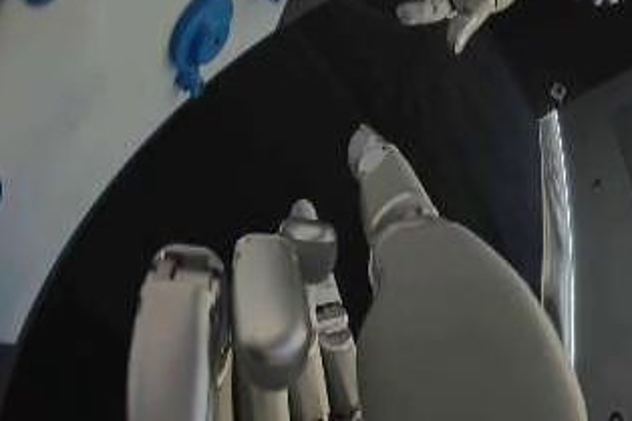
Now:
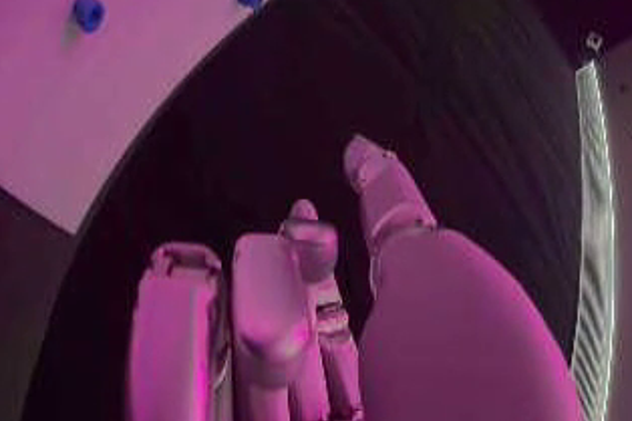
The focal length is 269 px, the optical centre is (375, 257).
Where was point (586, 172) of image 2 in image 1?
[547, 218]
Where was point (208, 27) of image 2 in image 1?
[141, 119]
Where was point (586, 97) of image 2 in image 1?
[548, 146]
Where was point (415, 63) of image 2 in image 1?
[379, 117]
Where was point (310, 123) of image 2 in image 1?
[267, 183]
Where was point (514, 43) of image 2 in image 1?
[479, 93]
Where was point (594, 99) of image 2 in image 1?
[556, 148]
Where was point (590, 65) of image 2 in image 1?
[553, 114]
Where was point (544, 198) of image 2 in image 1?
[504, 249]
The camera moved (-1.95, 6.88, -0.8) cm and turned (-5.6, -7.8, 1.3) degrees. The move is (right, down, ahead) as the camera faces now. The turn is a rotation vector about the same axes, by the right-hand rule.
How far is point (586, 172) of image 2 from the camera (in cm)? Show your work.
In image 1: (547, 218)
Lens distortion: too large to triangulate
Depth by eye ≈ 152.8 cm
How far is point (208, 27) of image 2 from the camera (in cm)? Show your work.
In image 1: (141, 119)
Lens distortion: too large to triangulate
Depth by eye ≈ 19.2 cm
